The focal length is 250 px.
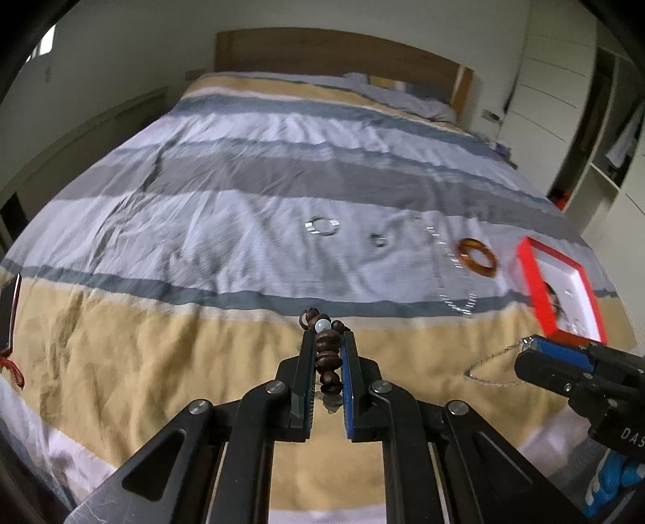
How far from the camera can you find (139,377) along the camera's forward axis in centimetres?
15.9

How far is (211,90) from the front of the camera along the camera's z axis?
2.930ft

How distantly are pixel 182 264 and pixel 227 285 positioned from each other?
65 millimetres

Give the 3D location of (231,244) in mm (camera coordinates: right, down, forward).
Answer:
(-115, -36, 279)

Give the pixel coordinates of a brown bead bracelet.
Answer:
[327, 359]

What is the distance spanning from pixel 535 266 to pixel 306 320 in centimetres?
40.2

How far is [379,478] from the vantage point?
0.137 meters

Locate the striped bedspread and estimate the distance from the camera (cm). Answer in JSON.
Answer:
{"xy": [242, 194], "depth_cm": 34.9}

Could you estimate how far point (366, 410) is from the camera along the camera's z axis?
7.2 centimetres

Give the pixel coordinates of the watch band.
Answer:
(490, 365)

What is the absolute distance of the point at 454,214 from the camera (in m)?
0.411

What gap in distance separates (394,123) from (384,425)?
108.5 cm

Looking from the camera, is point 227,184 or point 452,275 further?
point 227,184

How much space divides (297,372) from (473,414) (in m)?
0.064

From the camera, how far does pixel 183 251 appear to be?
0.260 metres

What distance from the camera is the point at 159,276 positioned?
0.754ft

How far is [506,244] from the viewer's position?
385 mm

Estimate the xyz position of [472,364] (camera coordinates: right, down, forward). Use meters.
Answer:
(0.149, 0.093, 0.213)

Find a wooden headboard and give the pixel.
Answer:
(323, 48)

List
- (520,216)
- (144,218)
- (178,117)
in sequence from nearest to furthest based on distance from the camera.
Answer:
1. (144,218)
2. (520,216)
3. (178,117)

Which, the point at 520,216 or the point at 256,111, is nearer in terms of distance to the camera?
the point at 520,216
